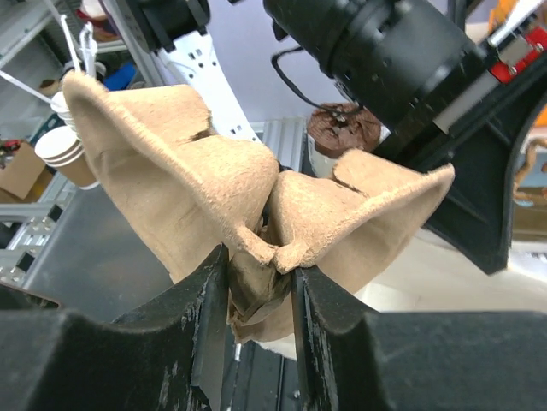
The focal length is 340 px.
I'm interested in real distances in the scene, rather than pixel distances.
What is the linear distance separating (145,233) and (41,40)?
9.335ft

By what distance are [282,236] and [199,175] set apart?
3.8 cm

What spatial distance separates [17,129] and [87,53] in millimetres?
2156

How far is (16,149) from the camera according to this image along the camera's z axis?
1.681 meters

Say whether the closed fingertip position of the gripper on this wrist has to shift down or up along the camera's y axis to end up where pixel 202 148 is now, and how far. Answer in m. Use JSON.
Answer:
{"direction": "up", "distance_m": 0.042}

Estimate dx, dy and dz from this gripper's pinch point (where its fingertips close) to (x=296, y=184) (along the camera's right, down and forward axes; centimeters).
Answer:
(1.4, -2.9, -1.3)

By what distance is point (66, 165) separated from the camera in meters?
0.669

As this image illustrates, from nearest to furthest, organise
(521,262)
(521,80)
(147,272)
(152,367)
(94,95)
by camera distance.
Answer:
(152,367)
(94,95)
(521,80)
(521,262)
(147,272)

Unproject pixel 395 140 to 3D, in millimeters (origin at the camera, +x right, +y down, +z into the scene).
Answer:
(59, -33, 166)

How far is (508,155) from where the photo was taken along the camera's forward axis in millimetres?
158

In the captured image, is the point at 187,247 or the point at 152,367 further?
the point at 187,247

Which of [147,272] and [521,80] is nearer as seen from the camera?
[521,80]

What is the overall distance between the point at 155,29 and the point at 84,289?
1.489 ft

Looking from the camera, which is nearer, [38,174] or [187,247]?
[187,247]

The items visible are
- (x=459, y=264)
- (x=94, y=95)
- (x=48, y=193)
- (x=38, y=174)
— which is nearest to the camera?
(x=94, y=95)

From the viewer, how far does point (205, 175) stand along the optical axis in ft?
0.377

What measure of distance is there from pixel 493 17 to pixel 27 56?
2715 millimetres

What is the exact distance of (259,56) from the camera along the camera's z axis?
2.178ft

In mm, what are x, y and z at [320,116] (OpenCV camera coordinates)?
(74, -151, 562)

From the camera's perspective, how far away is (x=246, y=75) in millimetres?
704

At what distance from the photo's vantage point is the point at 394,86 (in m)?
0.162

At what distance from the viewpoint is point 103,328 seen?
0.040 metres

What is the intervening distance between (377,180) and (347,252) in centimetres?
3.4

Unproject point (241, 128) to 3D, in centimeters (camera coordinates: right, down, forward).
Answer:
(-4.7, -10.7, 45.8)

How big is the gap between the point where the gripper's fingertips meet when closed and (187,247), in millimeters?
47

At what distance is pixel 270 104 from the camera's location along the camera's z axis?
29.84 inches

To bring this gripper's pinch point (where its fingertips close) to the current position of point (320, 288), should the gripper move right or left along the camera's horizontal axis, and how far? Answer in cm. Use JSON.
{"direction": "right", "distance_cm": 1.9}
